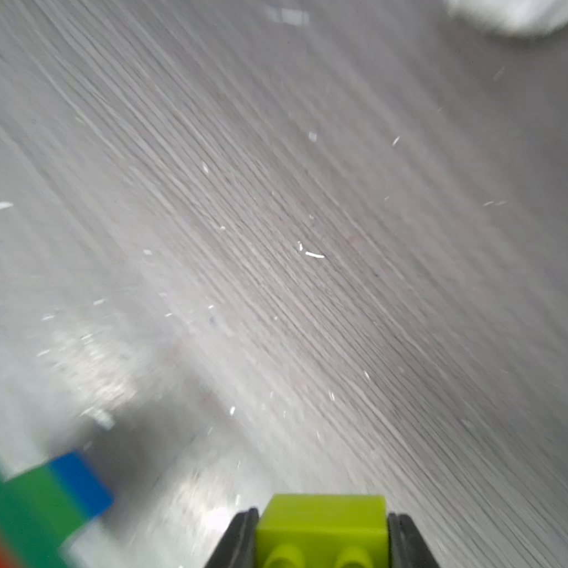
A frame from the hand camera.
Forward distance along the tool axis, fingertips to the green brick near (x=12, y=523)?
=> Roughly 1.1in.
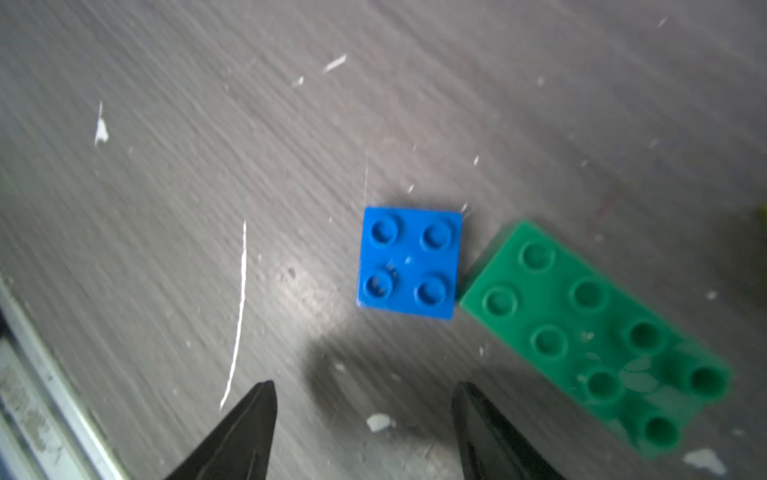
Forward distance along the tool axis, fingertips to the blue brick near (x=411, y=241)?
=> Roughly 0.5in.
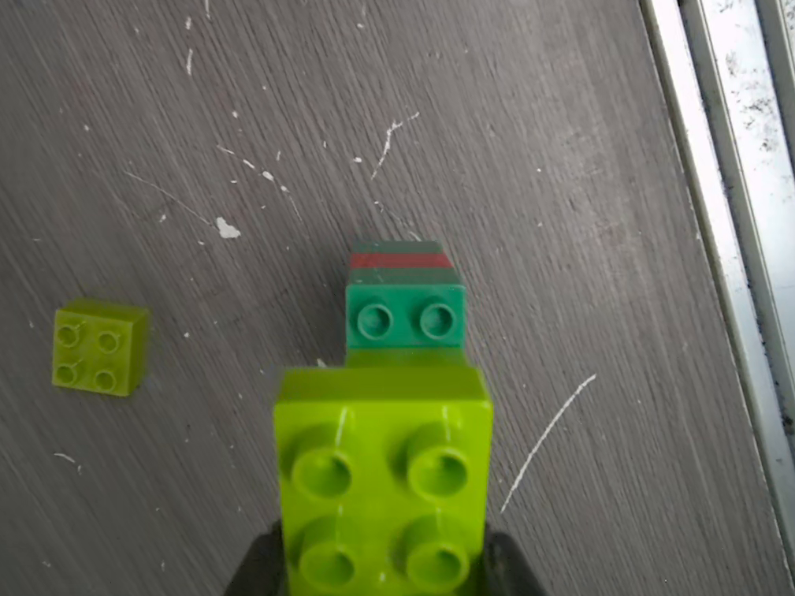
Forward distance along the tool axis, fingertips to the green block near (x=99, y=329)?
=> Roughly 4.8in.
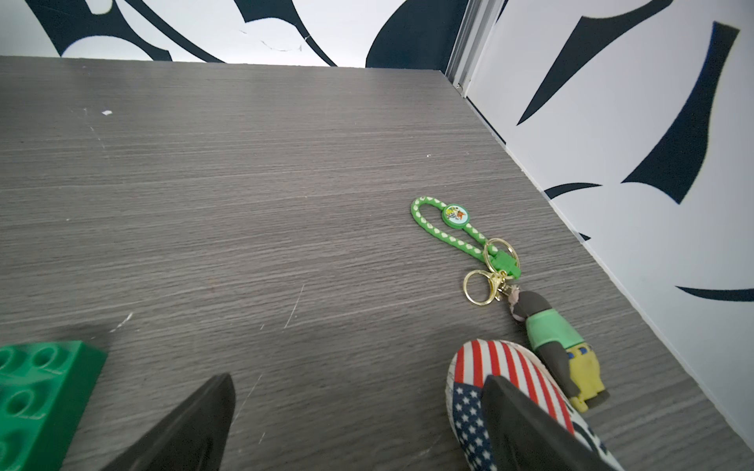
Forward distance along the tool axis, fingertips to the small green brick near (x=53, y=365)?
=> Roughly 0.6in.
